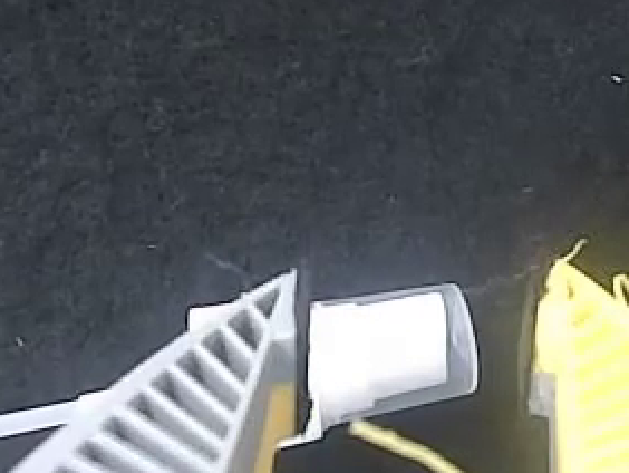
1. depth from camera for point (70,228)
about 21.1 cm
2. Compute the depth of point (36,7) in camera coordinates.
about 23.9 cm
3. Checking: how far is point (105,163) from point (128,90)?
about 1.9 cm
